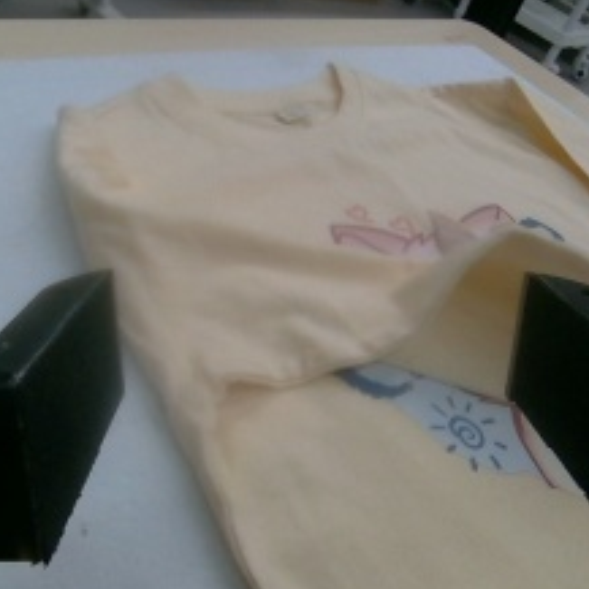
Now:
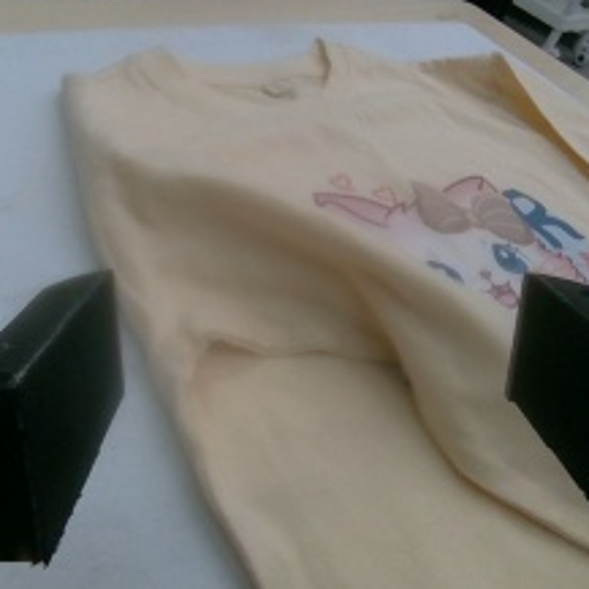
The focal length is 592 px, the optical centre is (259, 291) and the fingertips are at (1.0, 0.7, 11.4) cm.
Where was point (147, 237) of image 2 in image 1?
[159, 273]
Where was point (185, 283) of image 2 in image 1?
[197, 322]
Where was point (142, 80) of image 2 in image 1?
[154, 107]
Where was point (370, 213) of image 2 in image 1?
[387, 245]
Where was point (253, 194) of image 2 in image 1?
[273, 231]
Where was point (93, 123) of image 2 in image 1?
[104, 154]
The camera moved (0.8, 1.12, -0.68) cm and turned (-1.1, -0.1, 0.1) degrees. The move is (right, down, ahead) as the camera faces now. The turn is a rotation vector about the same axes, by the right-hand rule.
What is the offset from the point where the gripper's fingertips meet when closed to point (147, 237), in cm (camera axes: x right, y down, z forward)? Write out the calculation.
Same point in image 1: (159, 273)
Lens distortion: small
Corrected for the turn = (159, 273) rotated by (1.1, 0.1, -0.1) degrees = (160, 262)
Shift in y = 262 - 237 = 25 px
Pixels from centre = 262 - 291 = -29 px
Depth = (focal length * move down - pixels from centre * move ahead) / shift = (592 * 1.12 - (-29) * (-0.68)) / 25 = (663.04 - 19.72) / 25 = 643.32 / 25 = 25.7 cm
Right of the camera = (x - centre x) * depth / focal length = (147 - 259) * 25.7 / 592 = -4.9 cm
Down from the camera = (y - centre y) * depth / focal length = (237 - 291) * 25.7 / 592 = -2.3 cm
Offset = (right, down, depth) - fingertips = (-4.9, -2.3, 25.7) - (1.0, 0.7, 11.4) = (-5.9, -3.0, 14.3) cm
Would the fingertips close on that exact spot? no
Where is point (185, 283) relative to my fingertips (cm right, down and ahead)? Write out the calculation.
Same point in image 1: (197, 322)
Lens distortion: small
Corrected for the turn = (197, 322) rotated by (1.1, 0.1, -0.1) degrees = (198, 311)
Shift in y = 311 - 283 = 28 px
Pixels from centre = 311 - 291 = 20 px
Depth = (focal length * move down - pixels from centre * move ahead) / shift = (592 * 1.12 - 20 * (-0.68)) / 28 = (663.04 - (-13.6)) / 28 = 676.64 / 28 = 24.2 cm
Right of the camera = (x - centre x) * depth / focal length = (185 - 259) * 24.2 / 592 = -3.0 cm
Down from the camera = (y - centre y) * depth / focal length = (283 - 291) * 24.2 / 592 = -0.3 cm
Offset = (right, down, depth) - fingertips = (-3.0, -0.3, 24.2) - (1.0, 0.7, 11.4) = (-4.0, -1.0, 12.8) cm
Would the fingertips close on that exact spot? no
